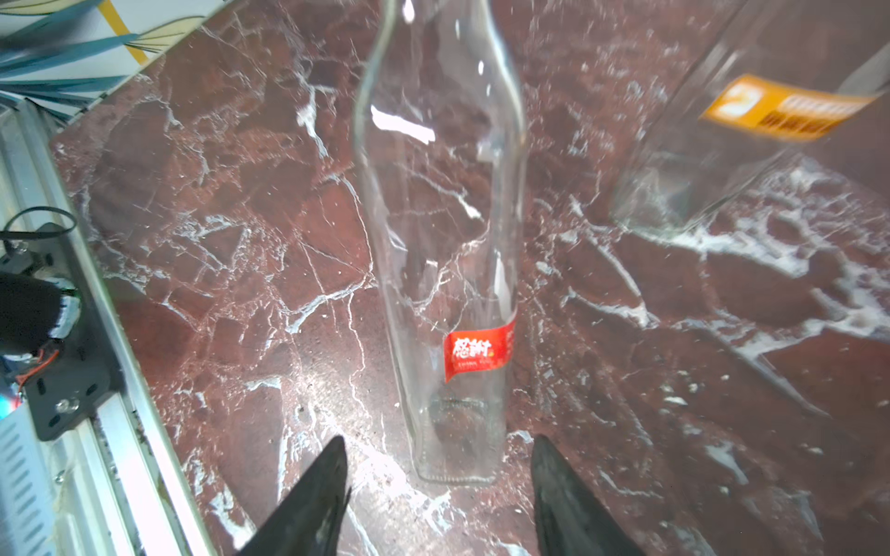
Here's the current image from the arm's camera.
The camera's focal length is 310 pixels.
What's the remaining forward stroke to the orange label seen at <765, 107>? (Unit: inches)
3.3 in
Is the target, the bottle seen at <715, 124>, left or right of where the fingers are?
right
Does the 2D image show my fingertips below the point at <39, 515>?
no
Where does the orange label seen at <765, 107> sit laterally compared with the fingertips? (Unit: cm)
right: 13.4 cm
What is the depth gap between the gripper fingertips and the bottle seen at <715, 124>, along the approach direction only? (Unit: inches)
3.8 in
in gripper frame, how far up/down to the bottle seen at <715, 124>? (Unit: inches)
up: 3.2 in
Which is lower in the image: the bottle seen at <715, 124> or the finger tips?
the finger tips
